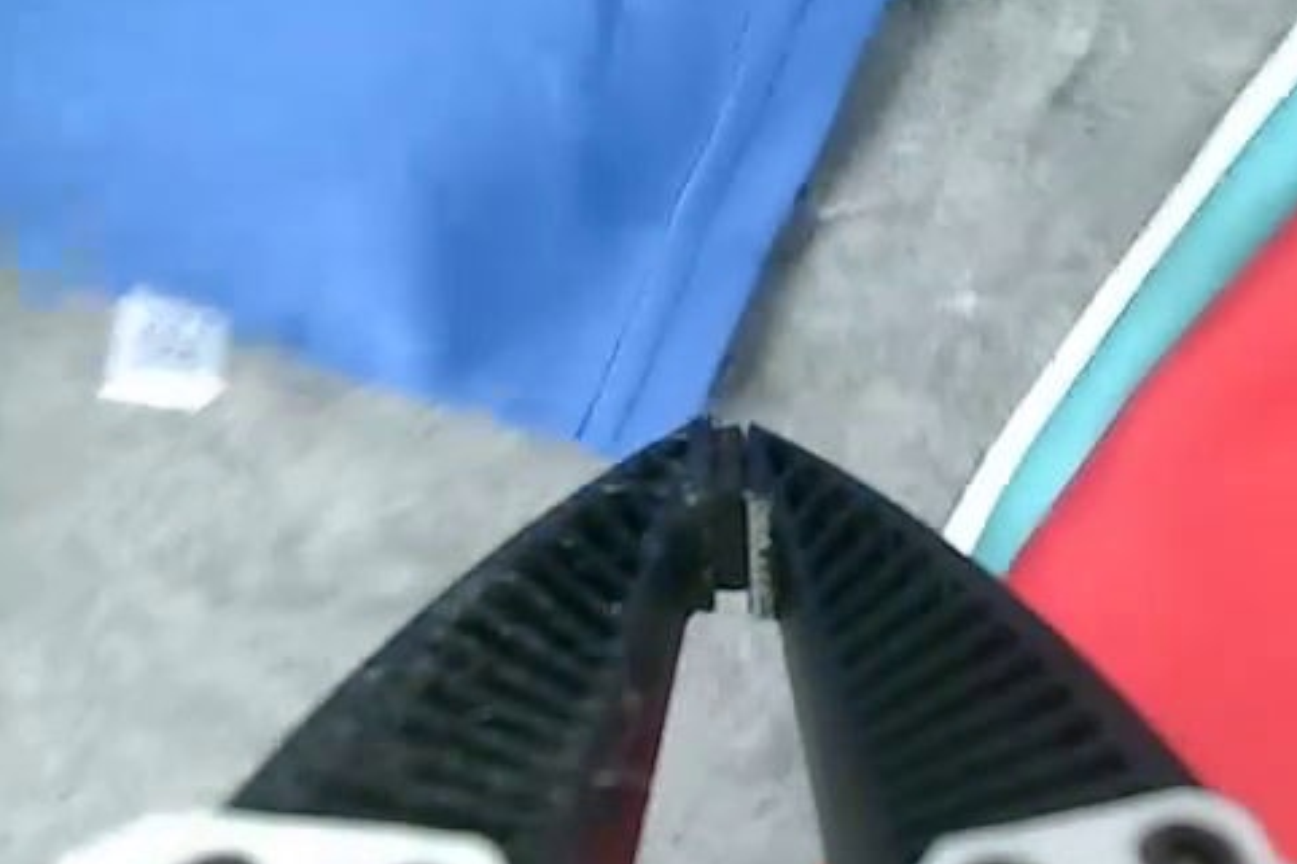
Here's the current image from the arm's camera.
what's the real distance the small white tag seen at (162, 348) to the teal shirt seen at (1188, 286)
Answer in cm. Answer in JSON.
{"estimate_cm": 16.5}
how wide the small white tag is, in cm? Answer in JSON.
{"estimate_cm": 2.0}
